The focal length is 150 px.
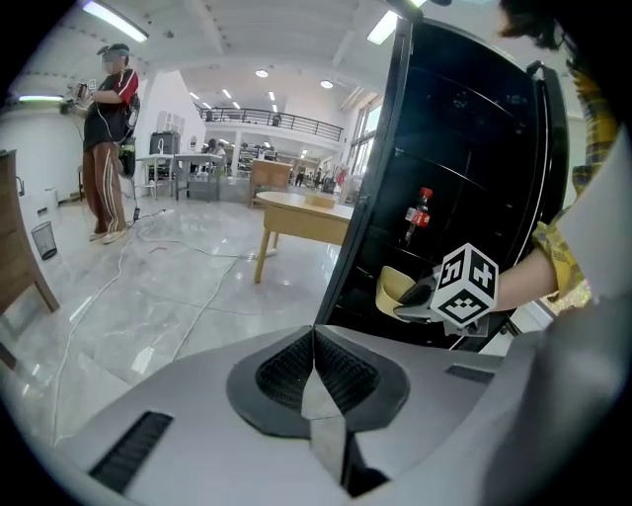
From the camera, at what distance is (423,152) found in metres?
0.268

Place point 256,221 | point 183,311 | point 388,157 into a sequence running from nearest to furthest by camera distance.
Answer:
point 388,157 < point 183,311 < point 256,221

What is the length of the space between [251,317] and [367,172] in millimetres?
656

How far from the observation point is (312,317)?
671mm

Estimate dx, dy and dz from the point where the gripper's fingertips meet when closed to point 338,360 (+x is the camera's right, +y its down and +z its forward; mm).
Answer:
(6, 11, -31)

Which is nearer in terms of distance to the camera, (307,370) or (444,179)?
(307,370)

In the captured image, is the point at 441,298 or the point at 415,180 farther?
the point at 415,180

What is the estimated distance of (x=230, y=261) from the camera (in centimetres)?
89.1

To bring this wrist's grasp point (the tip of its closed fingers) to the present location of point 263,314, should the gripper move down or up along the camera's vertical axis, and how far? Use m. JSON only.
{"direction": "down", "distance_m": 0.217}

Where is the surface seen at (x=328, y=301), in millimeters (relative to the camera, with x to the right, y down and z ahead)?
(34, 121, 364)

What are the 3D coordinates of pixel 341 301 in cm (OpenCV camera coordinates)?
(7.9, 14.4, 42.9)

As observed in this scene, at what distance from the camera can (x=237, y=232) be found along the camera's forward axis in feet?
4.261

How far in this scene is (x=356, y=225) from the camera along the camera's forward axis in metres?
0.277

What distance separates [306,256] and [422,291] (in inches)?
38.96

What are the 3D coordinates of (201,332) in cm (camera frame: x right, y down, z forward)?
(-42.8, 30.0, 44.8)

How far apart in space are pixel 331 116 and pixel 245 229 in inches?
226.66

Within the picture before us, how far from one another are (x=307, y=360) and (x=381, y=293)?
0.276 meters

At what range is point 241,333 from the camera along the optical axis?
1.654 ft

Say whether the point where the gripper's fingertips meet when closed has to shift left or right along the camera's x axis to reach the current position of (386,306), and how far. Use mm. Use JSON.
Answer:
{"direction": "right", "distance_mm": 152}

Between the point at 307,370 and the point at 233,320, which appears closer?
the point at 307,370

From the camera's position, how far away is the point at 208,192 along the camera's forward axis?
2145 millimetres

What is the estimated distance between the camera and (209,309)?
548mm

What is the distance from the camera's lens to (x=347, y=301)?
0.432 metres

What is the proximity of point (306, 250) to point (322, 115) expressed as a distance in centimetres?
587.9

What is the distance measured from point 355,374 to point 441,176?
1.456 ft

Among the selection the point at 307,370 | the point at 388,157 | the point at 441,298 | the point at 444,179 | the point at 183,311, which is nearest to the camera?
the point at 307,370

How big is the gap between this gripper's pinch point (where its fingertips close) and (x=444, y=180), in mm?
431
